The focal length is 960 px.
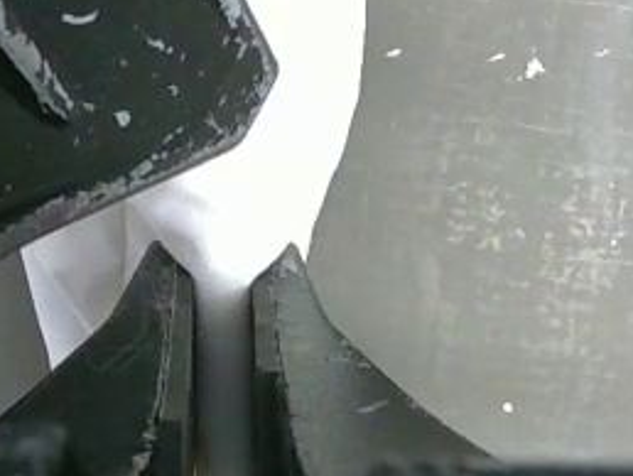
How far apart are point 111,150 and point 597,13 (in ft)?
0.301

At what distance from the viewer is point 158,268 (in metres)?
0.128

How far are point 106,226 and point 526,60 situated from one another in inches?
2.85

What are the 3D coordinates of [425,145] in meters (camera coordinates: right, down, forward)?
(0.017, -0.015, 0.157)

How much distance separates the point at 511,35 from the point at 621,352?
0.054m

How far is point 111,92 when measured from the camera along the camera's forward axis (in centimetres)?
9.2

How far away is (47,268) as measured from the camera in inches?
6.16

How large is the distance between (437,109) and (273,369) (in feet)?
0.239

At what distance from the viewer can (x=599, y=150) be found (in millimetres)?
157

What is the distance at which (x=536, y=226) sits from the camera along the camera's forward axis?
159 millimetres

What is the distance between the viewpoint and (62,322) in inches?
6.23

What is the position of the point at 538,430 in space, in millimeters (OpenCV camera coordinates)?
(36, 31, 164)

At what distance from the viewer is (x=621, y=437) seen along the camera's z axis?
0.538 feet

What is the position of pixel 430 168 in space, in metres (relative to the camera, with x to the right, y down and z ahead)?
(0.018, -0.012, 0.157)

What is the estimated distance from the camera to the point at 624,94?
15.5 cm

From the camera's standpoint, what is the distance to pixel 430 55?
15.4 centimetres

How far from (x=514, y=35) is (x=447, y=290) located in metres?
0.042
